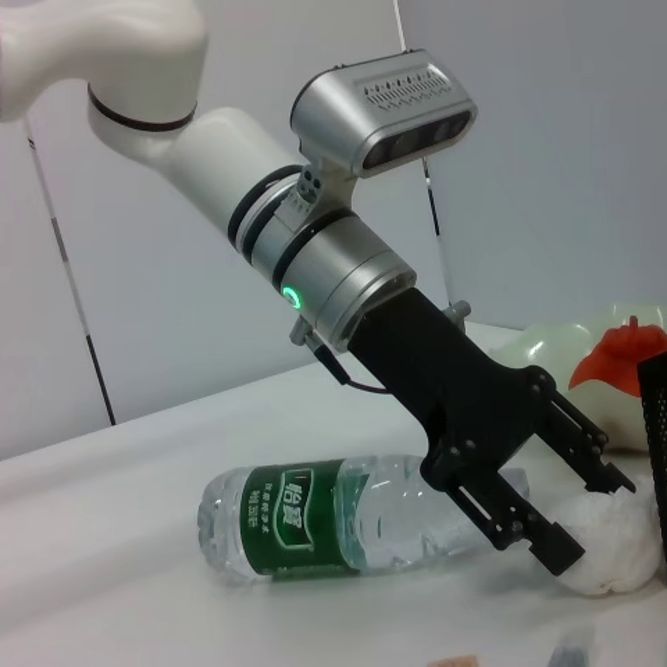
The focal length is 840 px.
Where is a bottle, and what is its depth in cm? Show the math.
Location: (353, 514)
Edge pixels: (336, 460), (346, 571)
Span in the image = sqrt((346 - 336)**2 + (571 - 460)**2) = 111 px
Physical span ~ 5.7 cm
Distance from the camera = focal length * physical span / span in the image = 840 * 5.7 / 111 = 43.1 cm
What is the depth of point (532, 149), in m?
0.806
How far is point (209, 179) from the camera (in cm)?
41.4
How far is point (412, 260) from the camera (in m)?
0.989
